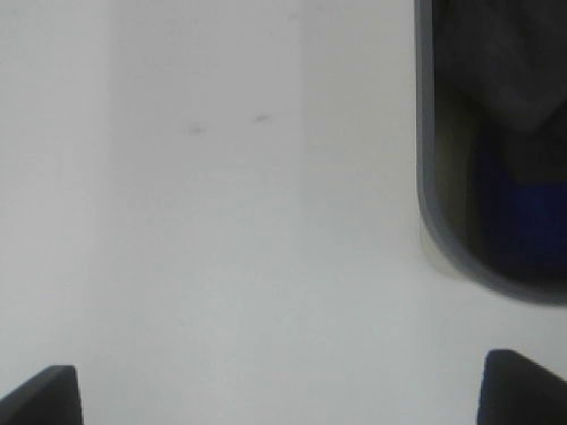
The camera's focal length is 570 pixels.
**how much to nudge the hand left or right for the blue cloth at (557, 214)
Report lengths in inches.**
Close to 7.8 inches right.

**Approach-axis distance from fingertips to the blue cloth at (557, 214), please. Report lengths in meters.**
Something like 0.265 meters.

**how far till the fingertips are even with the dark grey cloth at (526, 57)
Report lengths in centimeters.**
Around 29.7 centimeters forward.

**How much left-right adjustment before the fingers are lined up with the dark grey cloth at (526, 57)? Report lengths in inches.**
Roughly 6.9 inches right for the dark grey cloth at (526, 57).

